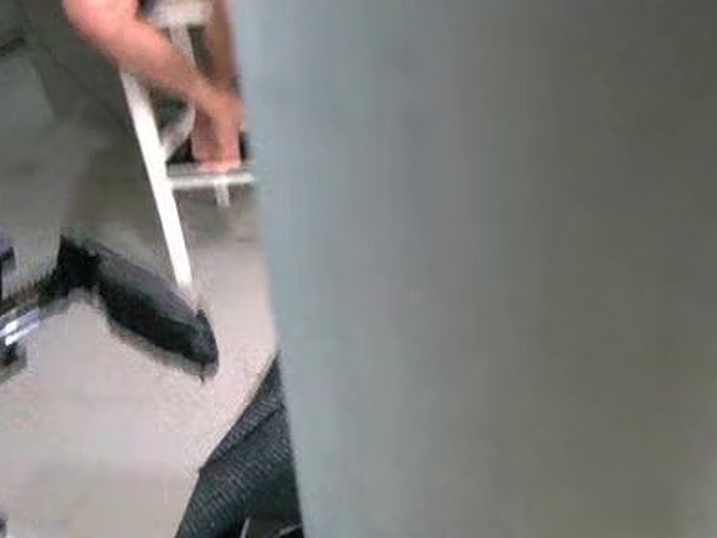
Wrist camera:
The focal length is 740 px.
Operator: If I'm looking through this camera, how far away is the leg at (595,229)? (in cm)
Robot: Depth: 4.6 cm.
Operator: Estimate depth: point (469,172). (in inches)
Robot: 1.9 in or so.
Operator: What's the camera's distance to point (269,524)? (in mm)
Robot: That's 70 mm.
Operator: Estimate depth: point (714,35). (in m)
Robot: 0.041 m from the camera.
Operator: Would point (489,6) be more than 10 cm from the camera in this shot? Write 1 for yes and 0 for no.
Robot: 0
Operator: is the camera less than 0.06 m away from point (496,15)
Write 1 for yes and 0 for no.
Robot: 1
